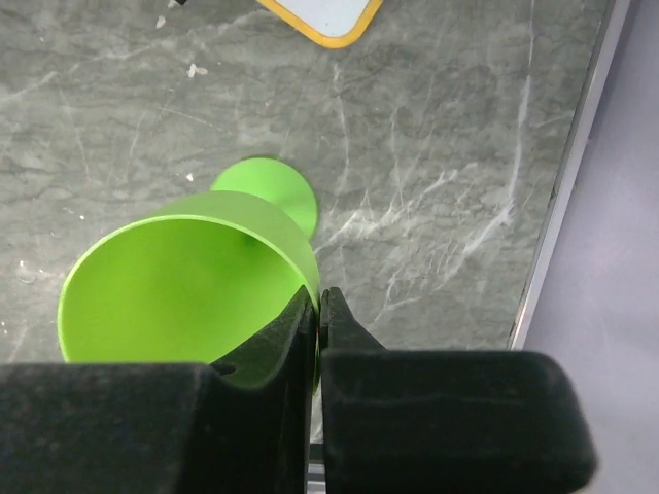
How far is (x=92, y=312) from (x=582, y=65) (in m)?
0.318

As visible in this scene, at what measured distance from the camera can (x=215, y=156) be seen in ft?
0.883

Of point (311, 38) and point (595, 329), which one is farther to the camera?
point (595, 329)

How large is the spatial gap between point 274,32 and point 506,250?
22.3cm

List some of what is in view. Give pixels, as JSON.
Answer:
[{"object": "green glass", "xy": [176, 278]}]

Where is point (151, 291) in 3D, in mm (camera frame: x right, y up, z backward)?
(-71, -18, -155)

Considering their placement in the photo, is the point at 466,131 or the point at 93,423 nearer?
the point at 93,423

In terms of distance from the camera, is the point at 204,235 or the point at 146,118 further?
the point at 146,118

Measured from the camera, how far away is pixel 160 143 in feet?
0.865

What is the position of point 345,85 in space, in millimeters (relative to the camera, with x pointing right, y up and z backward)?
(5, 103, -263)

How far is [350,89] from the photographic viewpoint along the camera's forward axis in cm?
26.4

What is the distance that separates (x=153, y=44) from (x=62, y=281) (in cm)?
17.5

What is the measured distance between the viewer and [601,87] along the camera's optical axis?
28.5cm

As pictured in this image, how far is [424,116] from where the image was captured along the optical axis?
0.896 ft

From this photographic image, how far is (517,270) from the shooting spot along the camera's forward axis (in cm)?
31.2

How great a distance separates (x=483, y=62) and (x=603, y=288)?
18.4 cm

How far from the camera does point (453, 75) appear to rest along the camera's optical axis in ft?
0.875

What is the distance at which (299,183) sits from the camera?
0.897 ft
